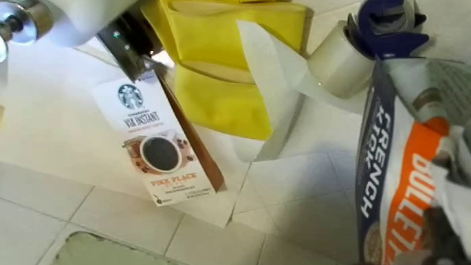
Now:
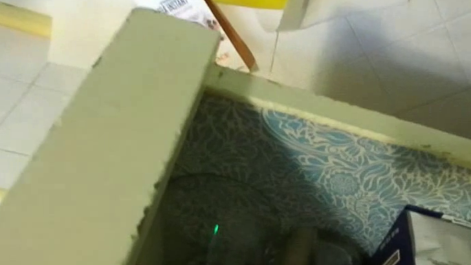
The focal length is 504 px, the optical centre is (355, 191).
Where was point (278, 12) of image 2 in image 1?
[257, 143]
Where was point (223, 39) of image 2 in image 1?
[192, 160]
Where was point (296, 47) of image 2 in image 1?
[270, 174]
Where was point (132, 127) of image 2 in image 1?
out of view
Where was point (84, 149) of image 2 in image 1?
out of view
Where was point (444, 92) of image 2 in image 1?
hidden
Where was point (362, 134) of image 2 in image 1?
out of view
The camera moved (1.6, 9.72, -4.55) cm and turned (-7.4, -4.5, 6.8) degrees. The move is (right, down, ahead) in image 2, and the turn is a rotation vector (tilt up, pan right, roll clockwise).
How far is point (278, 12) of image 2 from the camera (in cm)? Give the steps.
Match in image 1: (257, 143)
Lens distortion: small
Without the rotation = (257, 143) rotated by (7.4, 4.5, -6.8) degrees = (287, 87)
Disparity in y = 87 - 12 = 75 px
Pixels from centre = 87 - 191 = -104 px
Depth = (focal length × move down - pixels from centre × move ahead) / disparity = (504 × 9.72 - (-104) × (-4.55)) / 75 = (4898.88 - 473.2) / 75 = 4425.68 / 75 = 59.0 cm
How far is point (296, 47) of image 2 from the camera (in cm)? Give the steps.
Match in image 1: (270, 174)
Lens distortion: small
Without the rotation = (270, 174) rotated by (7.4, 4.5, -6.8) degrees = (304, 117)
Disparity in y = 117 - 47 = 70 px
Pixels from centre = 117 - 191 = -74 px
Depth = (focal length × move down - pixels from centre × move ahead) / disparity = (504 × 9.72 - (-74) × (-4.55)) / 70 = (4898.88 - 336.7) / 70 = 4562.18 / 70 = 65.2 cm
